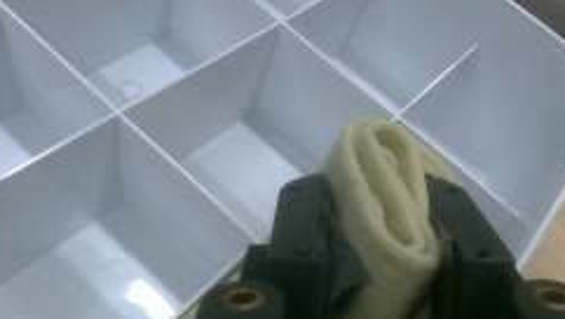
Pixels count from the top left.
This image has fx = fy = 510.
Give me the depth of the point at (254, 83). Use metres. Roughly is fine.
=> 0.23 m
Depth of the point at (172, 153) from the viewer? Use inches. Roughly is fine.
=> 9 in
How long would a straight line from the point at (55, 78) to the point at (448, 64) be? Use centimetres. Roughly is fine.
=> 17 cm
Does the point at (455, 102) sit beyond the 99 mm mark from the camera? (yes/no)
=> yes
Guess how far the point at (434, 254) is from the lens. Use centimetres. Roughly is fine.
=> 8 cm
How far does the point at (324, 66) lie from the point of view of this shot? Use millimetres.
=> 205 mm
